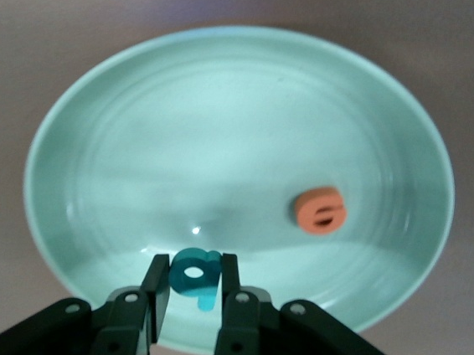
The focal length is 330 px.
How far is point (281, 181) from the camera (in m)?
0.16
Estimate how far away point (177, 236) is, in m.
0.19
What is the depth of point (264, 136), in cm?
15.3
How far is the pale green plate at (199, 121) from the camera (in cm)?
14.1
